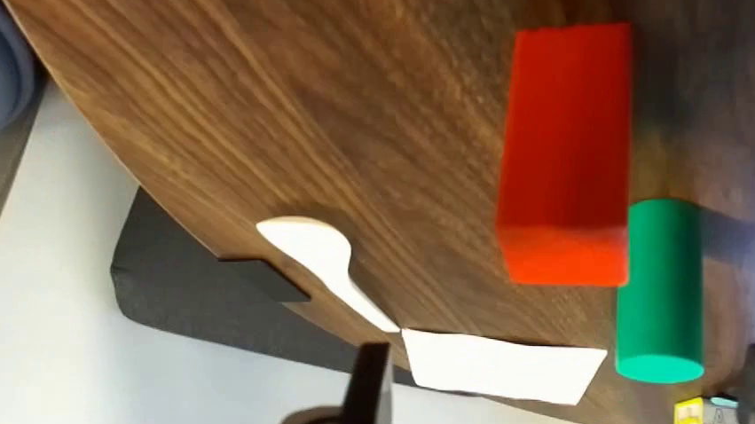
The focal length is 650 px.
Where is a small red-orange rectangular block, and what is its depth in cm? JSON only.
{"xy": [562, 200], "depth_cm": 15.0}
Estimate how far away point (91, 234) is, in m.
1.504
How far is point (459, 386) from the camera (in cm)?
48.6
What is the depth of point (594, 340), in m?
0.372
